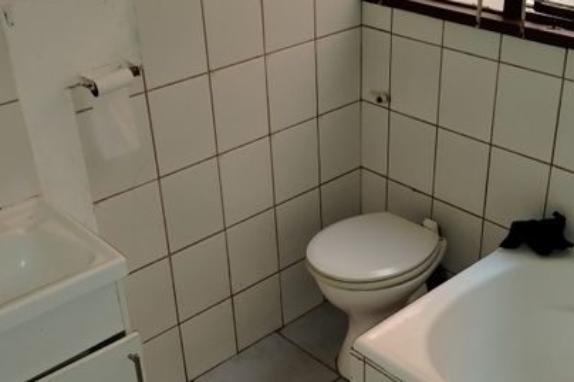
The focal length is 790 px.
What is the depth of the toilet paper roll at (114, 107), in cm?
192.6
